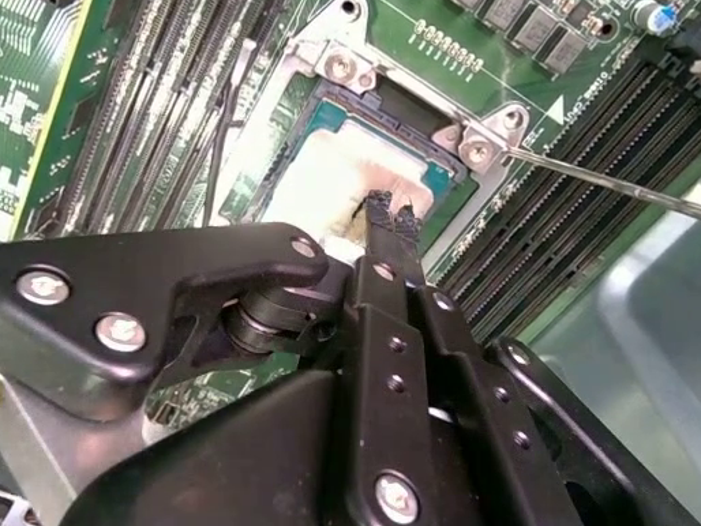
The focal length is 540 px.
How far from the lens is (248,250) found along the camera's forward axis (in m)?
0.10

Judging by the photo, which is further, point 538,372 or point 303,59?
point 303,59

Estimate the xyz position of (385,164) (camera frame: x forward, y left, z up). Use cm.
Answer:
(15.8, -1.0, 2.9)

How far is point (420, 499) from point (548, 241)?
134mm

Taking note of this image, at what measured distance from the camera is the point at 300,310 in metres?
0.11

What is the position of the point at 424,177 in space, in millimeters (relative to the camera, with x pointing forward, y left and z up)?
(163, -22, 25)

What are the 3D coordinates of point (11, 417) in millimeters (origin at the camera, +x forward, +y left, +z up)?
(66, 43, -20)

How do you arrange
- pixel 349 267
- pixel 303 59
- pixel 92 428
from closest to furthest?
pixel 92 428 < pixel 349 267 < pixel 303 59

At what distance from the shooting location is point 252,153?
162 mm

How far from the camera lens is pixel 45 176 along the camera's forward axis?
5.51 inches

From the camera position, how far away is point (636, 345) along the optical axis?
16.8cm

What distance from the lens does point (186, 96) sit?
0.498ft

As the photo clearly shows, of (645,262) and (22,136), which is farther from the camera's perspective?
(645,262)

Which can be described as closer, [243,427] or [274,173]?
[243,427]

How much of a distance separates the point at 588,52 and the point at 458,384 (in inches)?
4.18

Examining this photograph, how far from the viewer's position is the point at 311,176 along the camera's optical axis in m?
0.16

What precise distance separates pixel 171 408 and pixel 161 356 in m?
0.16

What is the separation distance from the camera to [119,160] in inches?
6.29

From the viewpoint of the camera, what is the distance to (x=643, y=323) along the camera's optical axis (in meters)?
0.17

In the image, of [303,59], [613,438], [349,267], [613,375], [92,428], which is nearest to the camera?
[92,428]

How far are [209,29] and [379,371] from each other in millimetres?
108

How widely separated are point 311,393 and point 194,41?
0.11 metres

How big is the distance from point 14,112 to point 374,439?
14.9 cm
